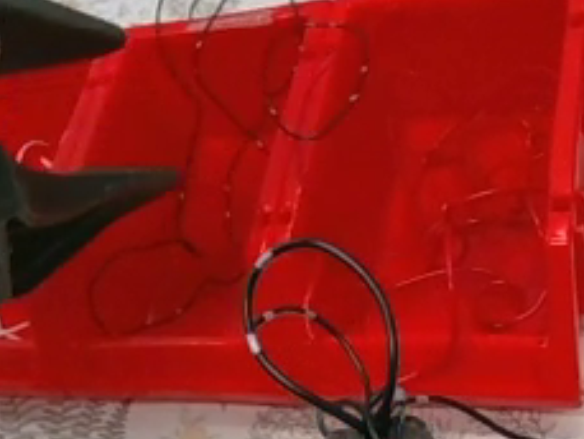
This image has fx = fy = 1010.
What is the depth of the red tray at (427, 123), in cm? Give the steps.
True size ≈ 18.0 cm
Edges: (229, 19), (229, 399)
Apparent size = 399 − 19 = 380 px
Distance from the camera = focal length × true size ÷ apparent size = 1010 × 18.0 ÷ 380 = 47.8 cm
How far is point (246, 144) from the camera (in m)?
0.54
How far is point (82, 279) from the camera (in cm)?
46.1
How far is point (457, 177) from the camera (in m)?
0.48
